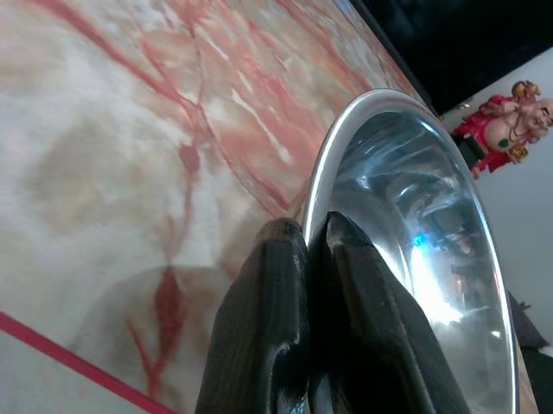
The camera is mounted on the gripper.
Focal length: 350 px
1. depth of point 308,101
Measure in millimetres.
Around 375 millimetres.
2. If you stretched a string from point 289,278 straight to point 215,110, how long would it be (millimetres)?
Around 212 millimetres.
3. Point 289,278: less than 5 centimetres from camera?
No.
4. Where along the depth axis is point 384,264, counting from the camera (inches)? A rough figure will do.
Around 3 inches.
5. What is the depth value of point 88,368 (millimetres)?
Around 131 millimetres.
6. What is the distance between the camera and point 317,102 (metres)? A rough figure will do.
Around 0.39 metres.
